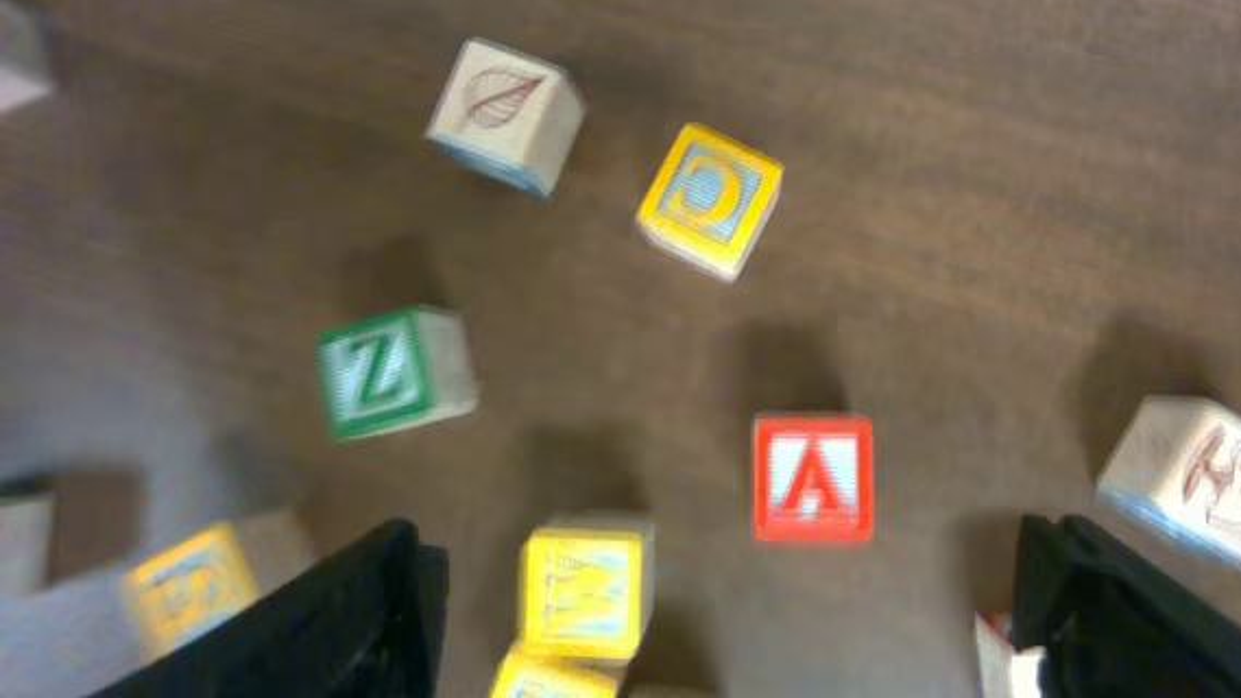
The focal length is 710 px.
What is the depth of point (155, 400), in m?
0.234
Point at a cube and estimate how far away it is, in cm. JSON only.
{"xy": [395, 360], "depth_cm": 19.7}
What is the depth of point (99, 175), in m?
0.245
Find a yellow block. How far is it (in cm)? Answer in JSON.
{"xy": [190, 587], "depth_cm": 19.4}
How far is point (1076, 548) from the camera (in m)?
0.080
